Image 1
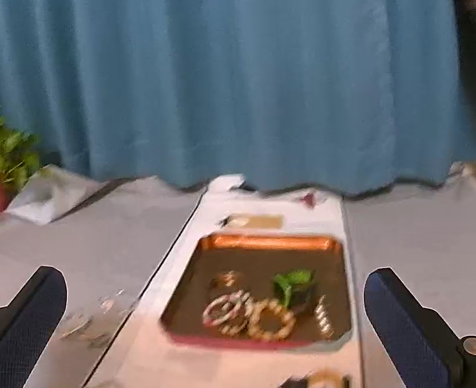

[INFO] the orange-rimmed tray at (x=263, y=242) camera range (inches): 25
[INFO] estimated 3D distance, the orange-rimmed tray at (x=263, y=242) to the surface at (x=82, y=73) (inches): 23
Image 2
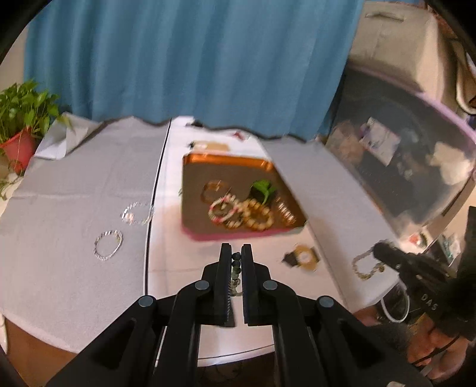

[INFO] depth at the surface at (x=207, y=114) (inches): 22
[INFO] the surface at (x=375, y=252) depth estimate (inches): 6
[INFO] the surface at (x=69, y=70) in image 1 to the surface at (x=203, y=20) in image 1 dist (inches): 15
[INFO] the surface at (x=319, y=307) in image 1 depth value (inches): 18
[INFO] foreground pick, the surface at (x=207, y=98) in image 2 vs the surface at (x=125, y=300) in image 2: surface at (x=125, y=300) in image 2
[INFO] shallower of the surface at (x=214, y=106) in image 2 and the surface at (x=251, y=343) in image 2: surface at (x=251, y=343) in image 2
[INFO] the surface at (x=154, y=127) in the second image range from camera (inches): 22
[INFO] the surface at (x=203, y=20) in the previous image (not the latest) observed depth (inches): 28
